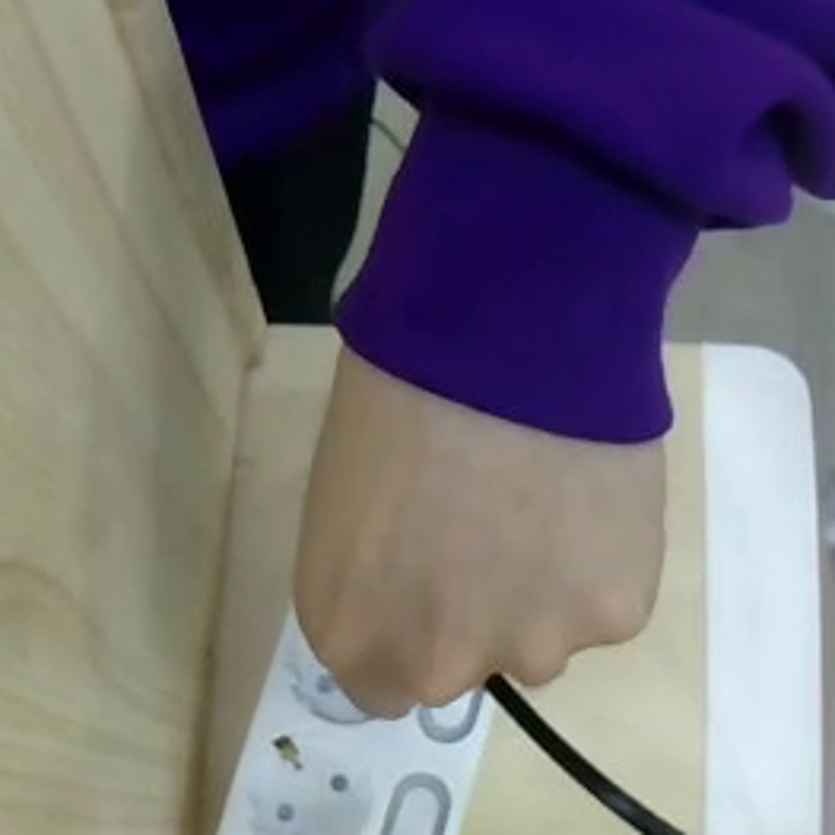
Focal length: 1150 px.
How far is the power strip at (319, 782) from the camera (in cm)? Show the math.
Actual size ≈ 6.7 cm
Endpoints: (242, 758), (459, 828)
Size in the image = √((459 - 242)² + (828 - 758)²) = 228 px
Distance = focal length × actual size / size in the image = 1150 × 6.7 / 228 = 33.8 cm
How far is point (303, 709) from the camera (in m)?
0.334
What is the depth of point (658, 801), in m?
0.367
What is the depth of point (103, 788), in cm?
27.9
